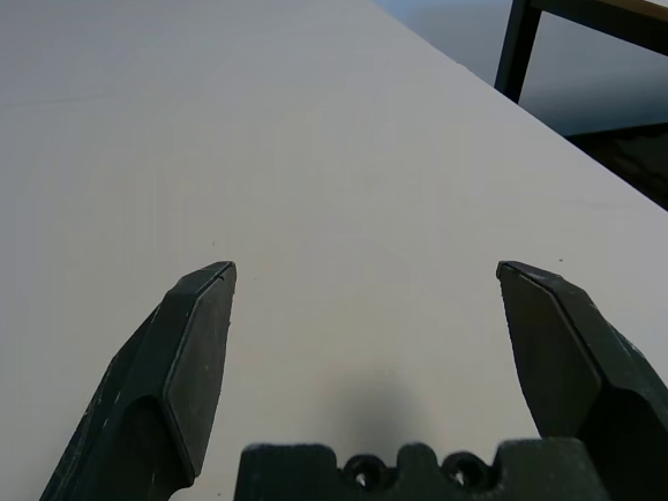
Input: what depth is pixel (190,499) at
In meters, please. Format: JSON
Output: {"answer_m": 0.15}
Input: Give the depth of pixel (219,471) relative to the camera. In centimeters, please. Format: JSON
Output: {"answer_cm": 15}
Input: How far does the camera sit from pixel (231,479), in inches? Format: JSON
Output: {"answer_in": 6}
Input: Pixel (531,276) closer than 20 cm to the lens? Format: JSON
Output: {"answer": true}
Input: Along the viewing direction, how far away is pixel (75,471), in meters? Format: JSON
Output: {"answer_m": 0.06}
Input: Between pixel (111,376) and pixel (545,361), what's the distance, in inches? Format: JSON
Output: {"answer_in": 3}
